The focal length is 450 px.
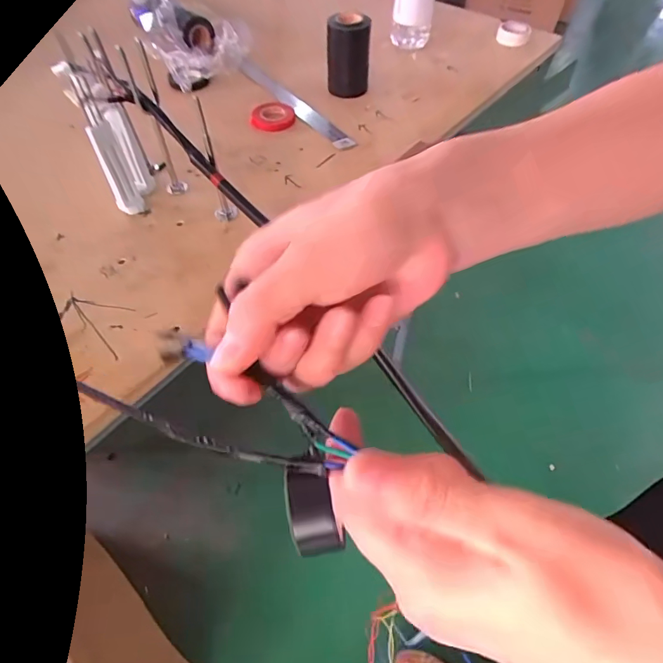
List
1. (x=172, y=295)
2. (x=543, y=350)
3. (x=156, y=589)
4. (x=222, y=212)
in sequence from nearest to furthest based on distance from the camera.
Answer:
(x=172, y=295) → (x=222, y=212) → (x=156, y=589) → (x=543, y=350)

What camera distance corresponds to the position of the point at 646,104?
0.748ft

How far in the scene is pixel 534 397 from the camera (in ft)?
4.848

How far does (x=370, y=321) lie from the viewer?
7.23 inches

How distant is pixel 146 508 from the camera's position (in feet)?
3.464

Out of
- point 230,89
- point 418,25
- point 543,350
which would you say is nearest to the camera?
point 230,89

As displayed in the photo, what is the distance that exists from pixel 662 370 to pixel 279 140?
143.0 cm

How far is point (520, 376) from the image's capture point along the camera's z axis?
57.20 inches

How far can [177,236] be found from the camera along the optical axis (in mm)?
487

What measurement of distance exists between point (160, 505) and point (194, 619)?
10.44 inches

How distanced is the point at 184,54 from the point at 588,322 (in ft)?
4.307

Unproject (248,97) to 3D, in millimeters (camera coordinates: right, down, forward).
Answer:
(-122, -341, 653)

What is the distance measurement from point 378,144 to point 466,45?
0.366 metres

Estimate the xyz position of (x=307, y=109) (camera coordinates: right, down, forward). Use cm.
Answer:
(-3.4, -31.1, 62.8)

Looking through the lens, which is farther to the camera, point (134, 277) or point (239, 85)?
point (239, 85)

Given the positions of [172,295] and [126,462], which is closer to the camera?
[172,295]

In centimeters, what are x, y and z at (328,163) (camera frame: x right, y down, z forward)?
(-0.4, -21.3, 56.6)

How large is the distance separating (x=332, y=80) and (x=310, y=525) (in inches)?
26.14

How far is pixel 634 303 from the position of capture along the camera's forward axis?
1369 mm

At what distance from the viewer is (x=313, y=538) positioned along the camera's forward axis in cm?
18.4

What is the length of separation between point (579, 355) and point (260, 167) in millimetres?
1273

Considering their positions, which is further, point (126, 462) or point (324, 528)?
point (126, 462)

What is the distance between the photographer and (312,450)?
189mm
